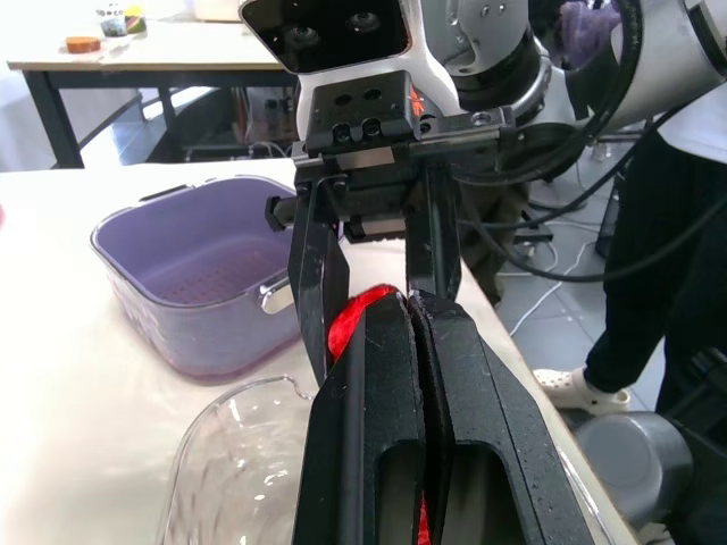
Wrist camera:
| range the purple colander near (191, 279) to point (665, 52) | 36.3 centimeters |
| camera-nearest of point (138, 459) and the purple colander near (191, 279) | point (138, 459) |
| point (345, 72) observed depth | 15.2 centimeters |
